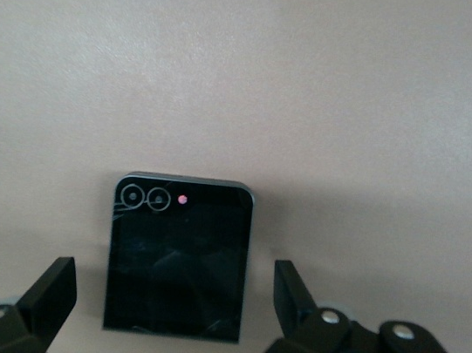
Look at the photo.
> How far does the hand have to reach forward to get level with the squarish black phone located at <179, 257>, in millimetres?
12
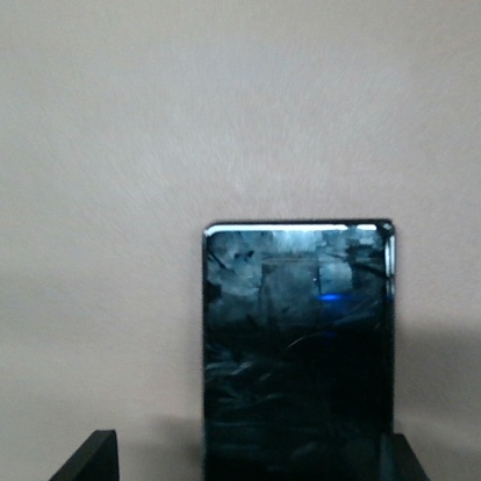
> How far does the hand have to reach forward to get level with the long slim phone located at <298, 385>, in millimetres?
7
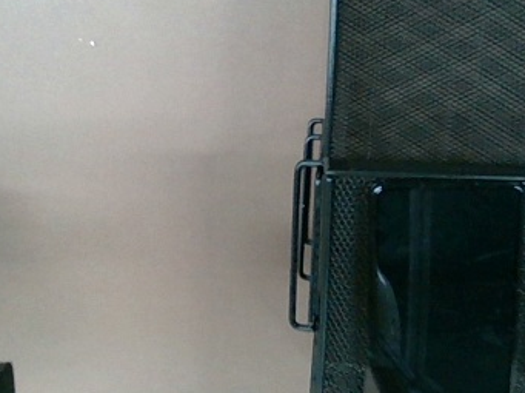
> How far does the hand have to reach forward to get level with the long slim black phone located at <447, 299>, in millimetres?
125
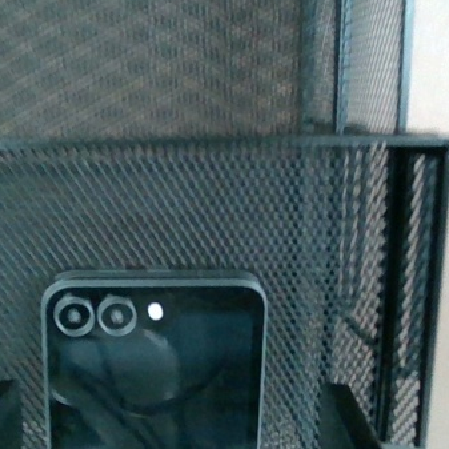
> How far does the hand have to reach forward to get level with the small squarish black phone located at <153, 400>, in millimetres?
9
